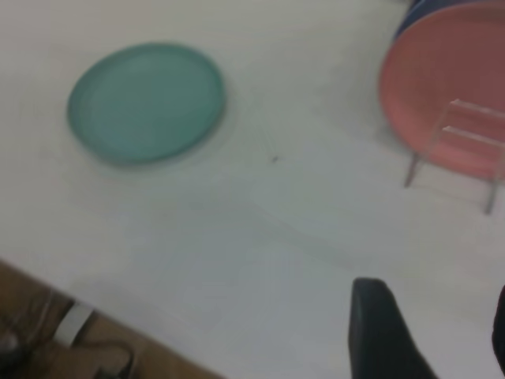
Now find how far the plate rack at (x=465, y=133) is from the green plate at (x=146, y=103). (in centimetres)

~39.1 centimetres

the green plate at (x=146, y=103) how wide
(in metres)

~0.205 metres

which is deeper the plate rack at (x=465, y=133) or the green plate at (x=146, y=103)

the green plate

